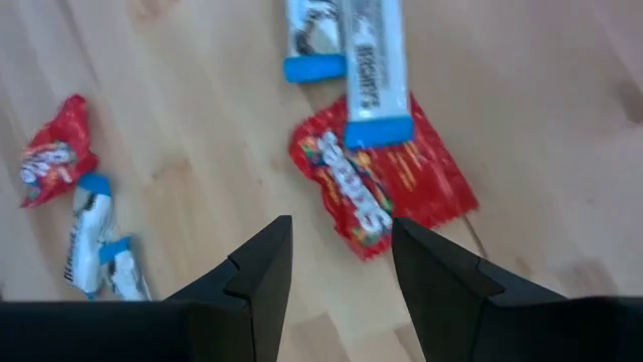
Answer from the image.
(1) From the camera's point of view, is pixel (578, 242) or pixel (440, 281) farther away?
Solution: pixel (578, 242)
(2) What's the camera's distance to pixel (523, 196)? I need it in cm. A rough figure will do.
Solution: about 15 cm
(3) how far between pixel (402, 241) and pixel (258, 84)
I need it in cm. A rough figure will do.
Solution: about 14 cm
(4) Need depth of pixel (402, 241) from the camera. I need it in cm. A rough figure will do.
Solution: about 9 cm
(5) What's the camera's distance to pixel (142, 105)? I need it in cm. A rough figure will do.
Solution: about 22 cm
(6) How far does pixel (461, 256) lie from the point of view of this shot? I need it in cm. A rough figure will do.
Solution: about 7 cm
(7) distance from camera to pixel (258, 84)? I need it in cm. A rough figure will do.
Solution: about 19 cm
(8) Quick check: how far is pixel (142, 105) from pixel (461, 256)? I need it in cm. A rough figure will do.
Solution: about 22 cm
